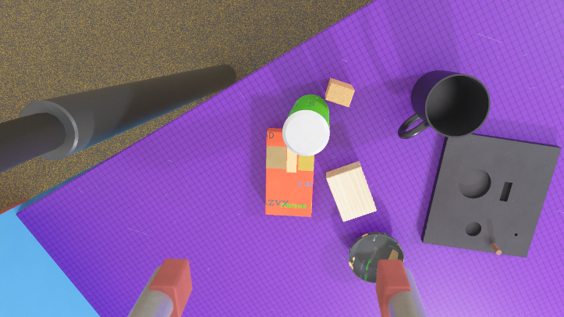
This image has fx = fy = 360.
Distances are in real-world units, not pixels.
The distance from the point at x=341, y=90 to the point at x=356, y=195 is 166 mm.
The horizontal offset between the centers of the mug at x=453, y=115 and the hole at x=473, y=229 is 214 mm.
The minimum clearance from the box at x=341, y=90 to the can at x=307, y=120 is 9 mm.
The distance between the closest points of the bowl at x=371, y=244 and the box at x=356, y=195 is 34 mm.
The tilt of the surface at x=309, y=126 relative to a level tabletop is 0°.
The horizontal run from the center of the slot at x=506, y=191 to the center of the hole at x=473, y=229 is 75 mm.
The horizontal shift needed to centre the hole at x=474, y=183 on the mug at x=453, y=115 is 142 mm.
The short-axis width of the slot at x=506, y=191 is 12 mm.
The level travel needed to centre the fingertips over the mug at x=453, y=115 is 176 mm.
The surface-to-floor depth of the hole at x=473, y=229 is 8 mm.
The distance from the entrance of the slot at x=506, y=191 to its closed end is 8 mm.
